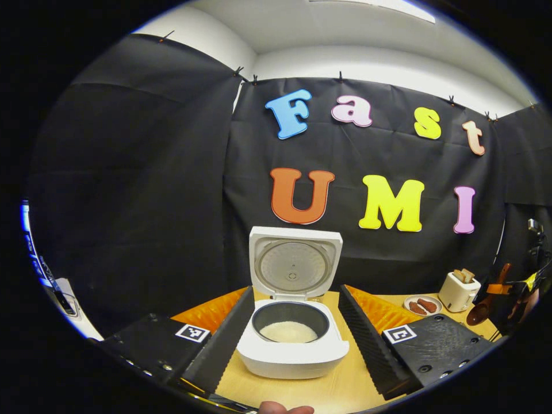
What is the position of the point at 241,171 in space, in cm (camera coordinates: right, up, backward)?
(-17.9, 20.7, -91.8)

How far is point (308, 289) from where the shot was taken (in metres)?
0.465

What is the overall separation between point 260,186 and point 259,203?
94 mm

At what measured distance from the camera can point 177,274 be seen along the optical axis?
2.288ft

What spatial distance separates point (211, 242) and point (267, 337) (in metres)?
0.606

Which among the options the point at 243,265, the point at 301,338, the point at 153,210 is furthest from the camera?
the point at 243,265

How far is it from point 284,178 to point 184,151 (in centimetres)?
49.7

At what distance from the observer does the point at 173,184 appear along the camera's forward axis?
0.682 metres

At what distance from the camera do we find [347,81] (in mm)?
743

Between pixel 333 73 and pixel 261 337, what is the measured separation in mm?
1359

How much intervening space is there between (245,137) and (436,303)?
1.309 metres

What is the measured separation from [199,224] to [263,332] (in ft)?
1.968

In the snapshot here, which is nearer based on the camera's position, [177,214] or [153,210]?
[153,210]

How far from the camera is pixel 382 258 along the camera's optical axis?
2.485 feet

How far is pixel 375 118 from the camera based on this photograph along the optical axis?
2.393 feet

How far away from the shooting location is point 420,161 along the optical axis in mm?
682

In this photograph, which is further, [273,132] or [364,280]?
[273,132]

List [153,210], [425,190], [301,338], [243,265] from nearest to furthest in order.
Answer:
[301,338], [153,210], [425,190], [243,265]

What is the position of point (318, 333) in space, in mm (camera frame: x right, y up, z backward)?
(98, -384, -372)

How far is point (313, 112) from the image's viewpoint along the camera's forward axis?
0.824m

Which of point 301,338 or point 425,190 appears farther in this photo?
point 425,190

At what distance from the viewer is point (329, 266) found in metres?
0.433

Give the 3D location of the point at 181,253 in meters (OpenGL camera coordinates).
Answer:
(-0.432, -0.229, -0.726)
